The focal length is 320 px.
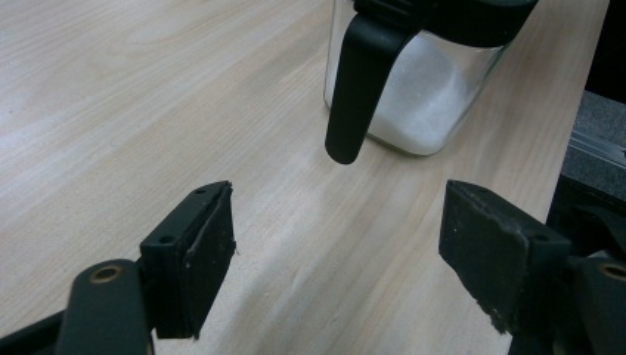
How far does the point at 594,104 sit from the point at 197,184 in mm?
1242

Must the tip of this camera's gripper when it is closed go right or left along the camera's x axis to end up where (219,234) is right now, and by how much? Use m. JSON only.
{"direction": "left", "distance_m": 0.034}

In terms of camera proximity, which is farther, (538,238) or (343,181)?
(343,181)

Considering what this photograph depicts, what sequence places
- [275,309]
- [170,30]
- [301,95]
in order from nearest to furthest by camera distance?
[275,309]
[301,95]
[170,30]

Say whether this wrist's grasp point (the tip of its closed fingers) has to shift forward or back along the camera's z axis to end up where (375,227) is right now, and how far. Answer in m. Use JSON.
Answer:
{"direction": "forward", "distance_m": 0.034}

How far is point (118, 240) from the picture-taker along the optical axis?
0.135 meters

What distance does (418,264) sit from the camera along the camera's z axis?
0.457 ft

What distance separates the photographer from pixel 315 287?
0.428 feet

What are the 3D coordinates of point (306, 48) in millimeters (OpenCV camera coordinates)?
(-5, -88, 218)

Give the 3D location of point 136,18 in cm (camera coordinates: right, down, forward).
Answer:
(-12.4, -11.1, 22.2)

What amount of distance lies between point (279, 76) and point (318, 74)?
0.96 inches

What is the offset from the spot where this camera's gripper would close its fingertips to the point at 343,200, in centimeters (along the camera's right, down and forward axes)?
(0.5, 0.3, 4.0)

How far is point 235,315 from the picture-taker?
0.401ft

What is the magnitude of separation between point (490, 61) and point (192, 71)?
0.161 metres

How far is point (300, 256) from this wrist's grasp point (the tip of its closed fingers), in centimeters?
3.9

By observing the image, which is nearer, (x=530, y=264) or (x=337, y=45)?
(x=530, y=264)

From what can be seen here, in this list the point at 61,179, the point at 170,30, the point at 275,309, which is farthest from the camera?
the point at 170,30

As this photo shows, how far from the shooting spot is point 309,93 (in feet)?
0.632

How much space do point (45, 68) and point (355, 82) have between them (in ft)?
0.626

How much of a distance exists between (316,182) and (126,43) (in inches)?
6.28

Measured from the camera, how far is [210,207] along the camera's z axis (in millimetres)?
81

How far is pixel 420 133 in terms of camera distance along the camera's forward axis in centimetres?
15.7

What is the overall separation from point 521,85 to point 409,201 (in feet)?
0.432

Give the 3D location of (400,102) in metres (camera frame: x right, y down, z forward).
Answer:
(0.040, -0.034, 0.146)

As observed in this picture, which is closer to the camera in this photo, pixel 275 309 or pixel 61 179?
pixel 275 309

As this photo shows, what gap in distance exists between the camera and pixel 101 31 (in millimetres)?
211

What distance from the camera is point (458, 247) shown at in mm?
90
